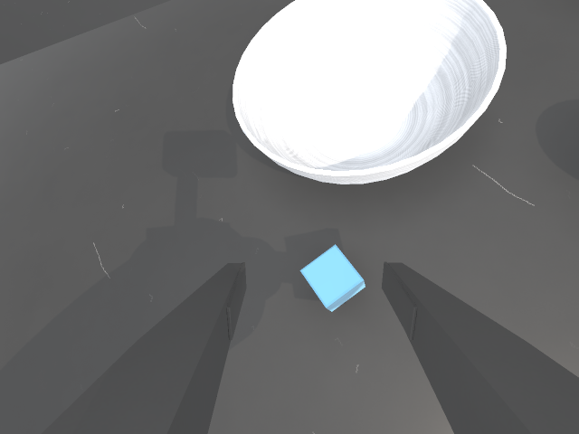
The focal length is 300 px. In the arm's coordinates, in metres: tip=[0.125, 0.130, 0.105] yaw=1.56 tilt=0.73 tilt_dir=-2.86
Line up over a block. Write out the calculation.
Block: pixel (333, 278)
Where the gripper would land if it went straight down: (326, 287)
Gap right in the image ≈ 0.004 m
Gap up in the image ≈ 0.005 m
Image right, in the arm's axes = (cos(yaw), sin(yaw)) = (cos(1.56), sin(1.56)) = (0.011, 1.000)
Image up, in the arm's axes = (-sin(yaw), cos(yaw)) = (-1.000, 0.011)
Move = gap right * image right + gap up * image up = 0.004 * (0.011, 1.000) + 0.005 * (-1.000, 0.011) = (-0.005, 0.004) m
Goal = tip + move = (0.125, 0.130) + (-0.005, 0.004) = (0.120, 0.134) m
Length of the move = sqrt((-0.005)^2 + 0.004^2) = 0.006 m
Lined up already (within 0.02 m)? 0.006 < 0.02, so yes
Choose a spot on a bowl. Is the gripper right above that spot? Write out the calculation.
Bowl: pixel (367, 84)
Where the gripper would land if it went straight down: (326, 287)
Gap right in the image ≈ 0.038 m
Gap up in the image ≈ 0.164 m
Image right, in the arm's axes = (cos(yaw), sin(yaw)) = (cos(1.56), sin(1.56)) = (0.011, 1.000)
Image up, in the arm's axes = (-sin(yaw), cos(yaw)) = (-1.000, 0.011)
Move = gap right * image right + gap up * image up = 0.038 * (0.011, 1.000) + 0.164 * (-1.000, 0.011) = (-0.164, 0.040) m
Goal = tip + move = (0.125, 0.130) + (-0.164, 0.040) = (-0.039, 0.170) m
Length of the move = sqrt((-0.164)^2 + 0.040^2) = 0.169 m
Lined up (within 0.02 m)? 0.169 >= 0.02, so no
